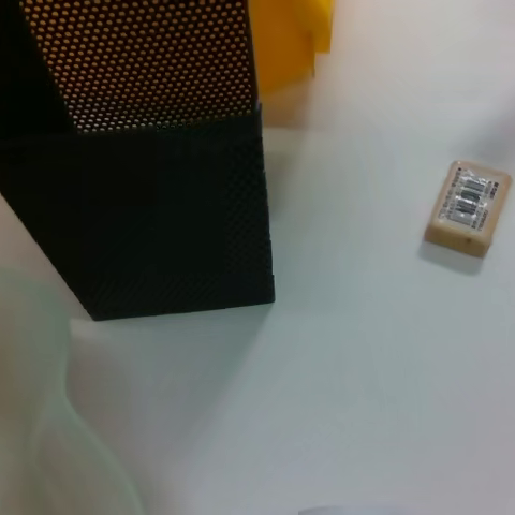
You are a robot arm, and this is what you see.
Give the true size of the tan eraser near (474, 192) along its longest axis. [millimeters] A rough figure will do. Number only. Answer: 34
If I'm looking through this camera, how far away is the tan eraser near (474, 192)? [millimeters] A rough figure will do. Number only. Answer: 247
